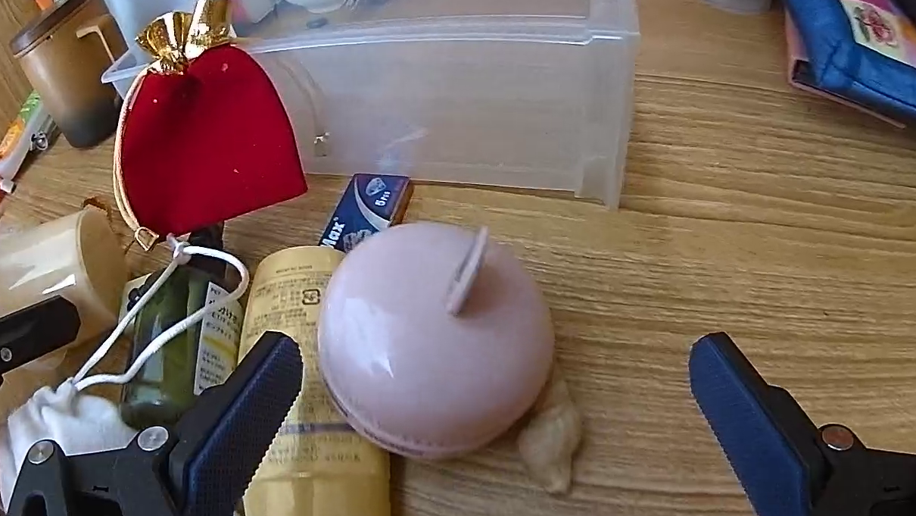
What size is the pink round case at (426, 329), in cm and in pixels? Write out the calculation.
True size ≈ 5.9 cm
Edge pixels: (361, 243), (503, 432)
Size in the image = √((503 - 361)² + (432 - 243)²) = 236 px
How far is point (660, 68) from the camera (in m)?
0.242
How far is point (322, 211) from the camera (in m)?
0.197
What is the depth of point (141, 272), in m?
0.183
